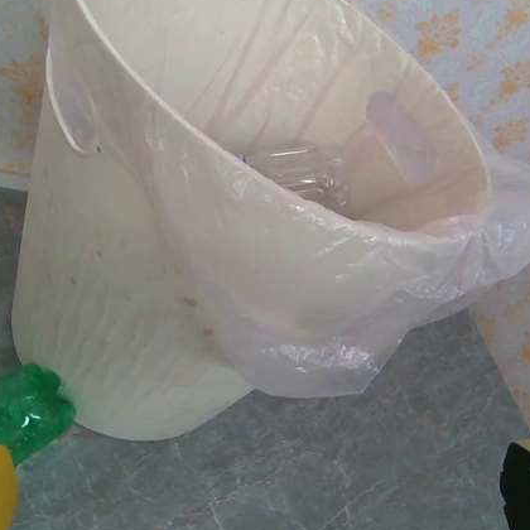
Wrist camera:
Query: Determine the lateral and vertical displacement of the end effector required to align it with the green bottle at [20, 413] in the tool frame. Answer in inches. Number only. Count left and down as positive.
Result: [6.1, 5.8]
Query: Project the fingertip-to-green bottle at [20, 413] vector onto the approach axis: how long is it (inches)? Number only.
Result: 7.3
